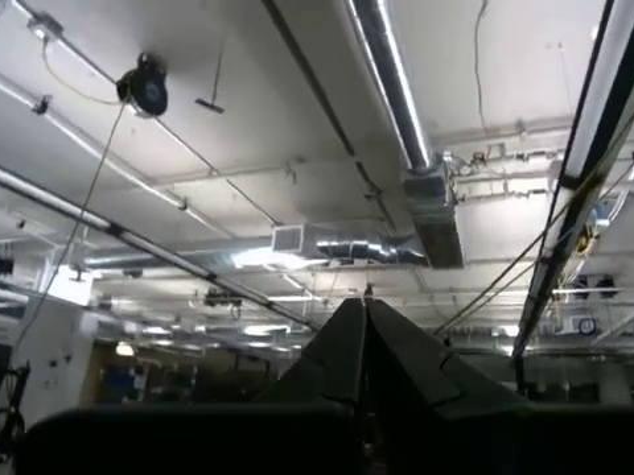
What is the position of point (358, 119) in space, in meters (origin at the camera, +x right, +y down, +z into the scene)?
(0.185, -0.523, 1.898)

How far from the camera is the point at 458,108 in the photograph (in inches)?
70.06

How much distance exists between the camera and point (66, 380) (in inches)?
157.60

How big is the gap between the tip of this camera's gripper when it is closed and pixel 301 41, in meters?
1.594

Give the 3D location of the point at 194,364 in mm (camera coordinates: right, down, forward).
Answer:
(-1206, 1260, 4229)

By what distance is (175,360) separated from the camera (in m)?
4.234

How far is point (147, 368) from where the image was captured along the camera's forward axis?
163.99 inches

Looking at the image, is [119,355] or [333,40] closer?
[333,40]

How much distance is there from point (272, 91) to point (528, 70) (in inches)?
39.05

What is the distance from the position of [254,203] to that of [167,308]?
87.78 inches

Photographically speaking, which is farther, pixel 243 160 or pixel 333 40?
pixel 243 160

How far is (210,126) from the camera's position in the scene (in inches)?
79.29

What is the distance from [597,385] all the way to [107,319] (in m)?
4.637

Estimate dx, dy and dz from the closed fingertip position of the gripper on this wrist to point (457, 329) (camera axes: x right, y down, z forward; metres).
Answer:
(1.310, 0.844, 3.872)

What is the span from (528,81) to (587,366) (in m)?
3.148

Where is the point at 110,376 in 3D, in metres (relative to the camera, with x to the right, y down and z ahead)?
(-1.982, 1.337, 4.105)

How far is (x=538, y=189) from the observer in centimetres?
221.6

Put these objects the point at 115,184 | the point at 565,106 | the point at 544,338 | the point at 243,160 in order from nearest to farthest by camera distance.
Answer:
1. the point at 565,106
2. the point at 243,160
3. the point at 115,184
4. the point at 544,338

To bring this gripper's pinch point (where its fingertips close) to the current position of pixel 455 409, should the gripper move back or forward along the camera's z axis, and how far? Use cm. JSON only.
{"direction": "back", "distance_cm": 5.4}

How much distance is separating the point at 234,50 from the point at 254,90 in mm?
212

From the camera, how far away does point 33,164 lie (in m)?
2.384

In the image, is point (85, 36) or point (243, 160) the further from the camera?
point (243, 160)

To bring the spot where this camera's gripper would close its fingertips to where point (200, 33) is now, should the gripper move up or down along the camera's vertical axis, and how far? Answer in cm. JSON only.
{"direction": "up", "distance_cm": 74.6}

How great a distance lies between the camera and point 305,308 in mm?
4226

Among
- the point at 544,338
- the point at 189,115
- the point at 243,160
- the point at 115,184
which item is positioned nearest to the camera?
the point at 189,115

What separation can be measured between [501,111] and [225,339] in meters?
3.439

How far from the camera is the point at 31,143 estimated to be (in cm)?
222.0
